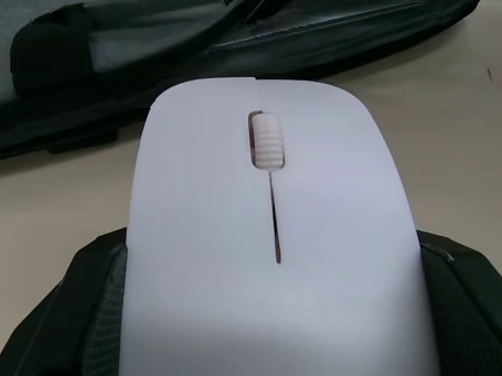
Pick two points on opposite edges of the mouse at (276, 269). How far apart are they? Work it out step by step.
Real size ≈ 5.2 cm
Endpoints: (126, 269), (422, 269)
Size in the image = 422 − 126 = 296 px
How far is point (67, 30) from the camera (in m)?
0.213
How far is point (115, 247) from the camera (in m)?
0.076
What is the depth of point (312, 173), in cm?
8.5
